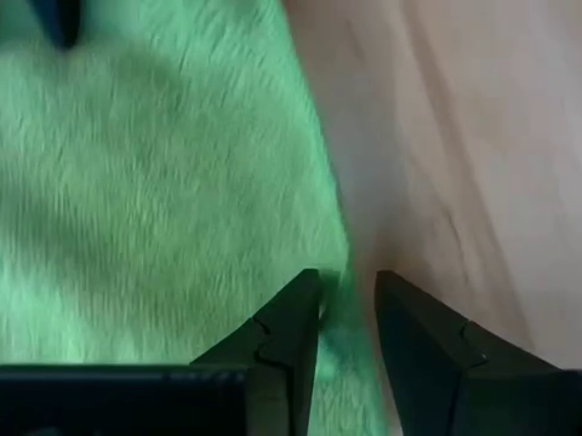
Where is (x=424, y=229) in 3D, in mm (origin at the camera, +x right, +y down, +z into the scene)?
(37, 3, 106)

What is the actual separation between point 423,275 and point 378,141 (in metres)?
0.039

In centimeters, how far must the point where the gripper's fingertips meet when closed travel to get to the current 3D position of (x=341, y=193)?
2.7

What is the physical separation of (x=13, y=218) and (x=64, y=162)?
0.83 inches

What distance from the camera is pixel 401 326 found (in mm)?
79

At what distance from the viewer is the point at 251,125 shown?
0.372 ft

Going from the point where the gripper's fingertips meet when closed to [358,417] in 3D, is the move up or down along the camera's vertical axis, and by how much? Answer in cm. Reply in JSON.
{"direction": "down", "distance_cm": 3.1}

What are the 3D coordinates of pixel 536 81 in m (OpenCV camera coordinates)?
(0.070, -0.039, 0.107)

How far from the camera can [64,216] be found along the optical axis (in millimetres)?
115

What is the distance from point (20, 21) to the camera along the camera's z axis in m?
0.125

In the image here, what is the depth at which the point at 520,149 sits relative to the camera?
105mm

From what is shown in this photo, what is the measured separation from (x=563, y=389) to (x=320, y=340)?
0.232 ft

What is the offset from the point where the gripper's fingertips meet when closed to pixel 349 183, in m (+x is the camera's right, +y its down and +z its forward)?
(-0.001, -0.030, 0.001)

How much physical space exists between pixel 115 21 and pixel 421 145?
0.098 meters

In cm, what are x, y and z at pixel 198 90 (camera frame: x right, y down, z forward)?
(-2.7, -3.7, 11.6)

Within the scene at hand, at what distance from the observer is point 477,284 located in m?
0.102

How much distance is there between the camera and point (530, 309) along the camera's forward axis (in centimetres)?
10.0

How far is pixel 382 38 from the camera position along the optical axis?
11.3 centimetres

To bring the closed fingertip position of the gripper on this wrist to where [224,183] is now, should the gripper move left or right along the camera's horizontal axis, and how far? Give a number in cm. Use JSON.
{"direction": "left", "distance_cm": 3.6}

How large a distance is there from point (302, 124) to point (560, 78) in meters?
0.075

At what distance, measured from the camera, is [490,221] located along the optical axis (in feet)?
0.341

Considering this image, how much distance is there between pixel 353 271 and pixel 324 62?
0.061m
